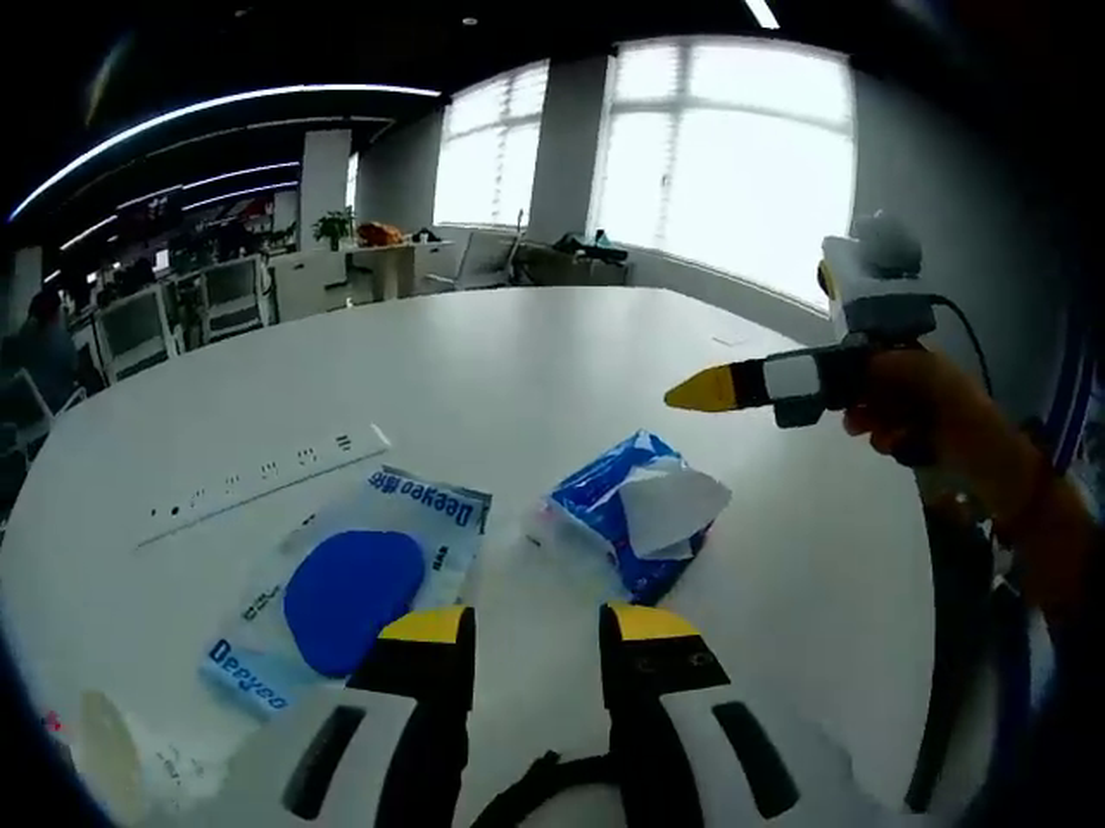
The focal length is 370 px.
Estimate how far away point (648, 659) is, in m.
0.08
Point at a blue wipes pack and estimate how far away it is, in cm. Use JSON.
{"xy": [385, 552], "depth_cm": 21.4}
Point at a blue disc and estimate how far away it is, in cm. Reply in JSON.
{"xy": [358, 578], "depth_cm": 19.2}
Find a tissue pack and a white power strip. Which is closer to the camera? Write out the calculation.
Tissue pack: at (639, 495), depth ≈ 21.7 cm
White power strip: at (313, 457), depth ≈ 30.1 cm
Comparison: 21.7 < 30.1
Answer: tissue pack
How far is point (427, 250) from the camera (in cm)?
287.6
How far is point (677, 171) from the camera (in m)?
1.95
